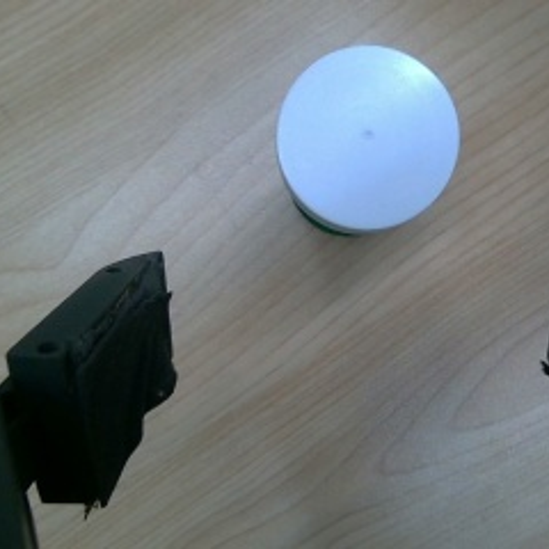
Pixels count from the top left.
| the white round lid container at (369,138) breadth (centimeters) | 3.9 |
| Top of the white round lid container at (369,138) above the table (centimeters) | 5.3 |
